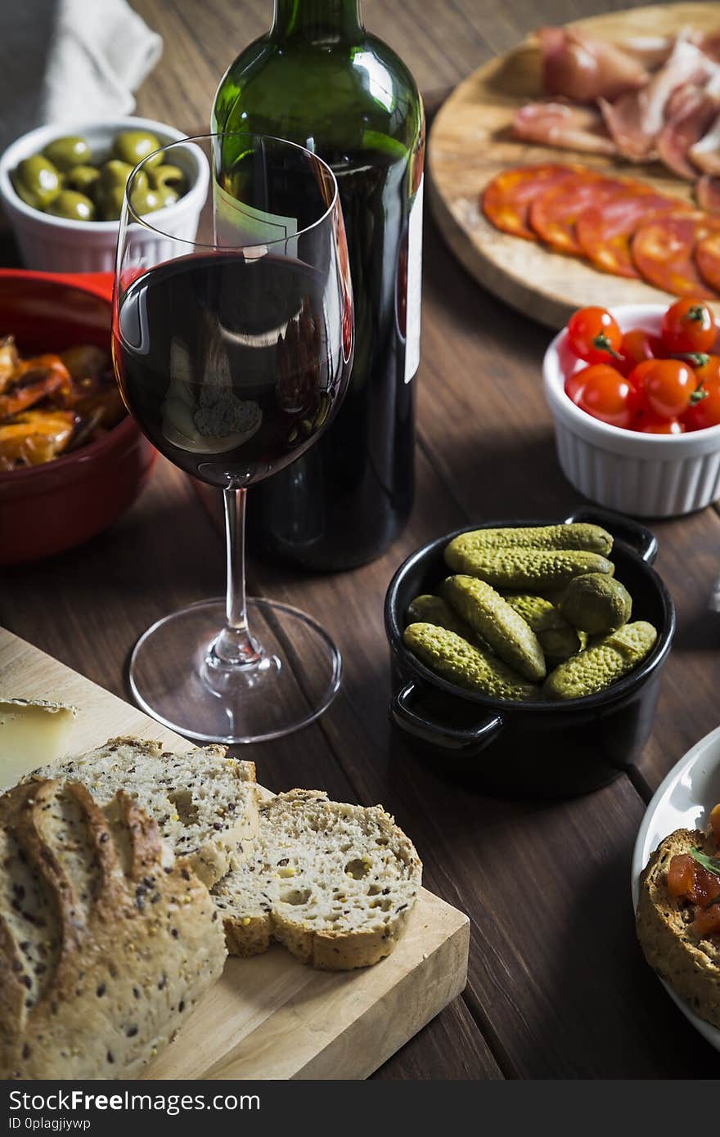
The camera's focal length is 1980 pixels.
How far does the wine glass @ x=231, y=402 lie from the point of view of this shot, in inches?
Roughly 25.3 in.
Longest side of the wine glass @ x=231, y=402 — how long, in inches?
Roughly 7.9 in.
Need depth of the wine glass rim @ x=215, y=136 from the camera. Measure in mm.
Roughly 684 mm.
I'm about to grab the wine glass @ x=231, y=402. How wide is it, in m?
Roughly 0.071 m.
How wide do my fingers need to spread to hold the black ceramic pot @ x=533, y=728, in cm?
Roughly 10.0 cm.
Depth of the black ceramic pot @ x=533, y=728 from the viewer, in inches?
Roughly 26.7 in.
